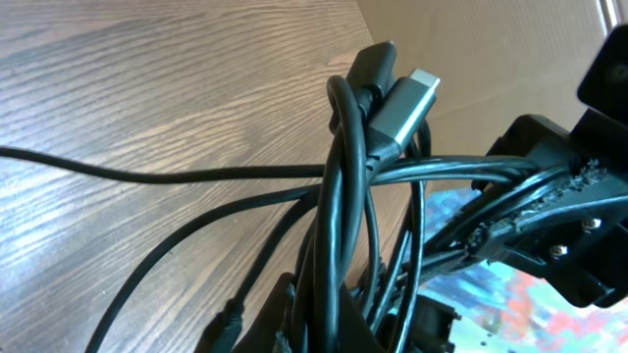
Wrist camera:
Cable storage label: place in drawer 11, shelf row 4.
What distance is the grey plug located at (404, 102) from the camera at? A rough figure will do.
Approximately 10 cm
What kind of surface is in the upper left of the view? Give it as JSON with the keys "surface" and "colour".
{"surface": "wood-grain tabletop", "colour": "brown"}
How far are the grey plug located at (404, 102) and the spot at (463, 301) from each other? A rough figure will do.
Approximately 114 cm
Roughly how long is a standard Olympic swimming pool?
50 metres
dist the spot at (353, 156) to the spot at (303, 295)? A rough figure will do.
Approximately 4 cm
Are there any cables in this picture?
Yes, several.
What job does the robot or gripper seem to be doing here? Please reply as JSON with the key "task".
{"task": "handling or sorting a bundle of black cables"}
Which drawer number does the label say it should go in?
Drawer 11
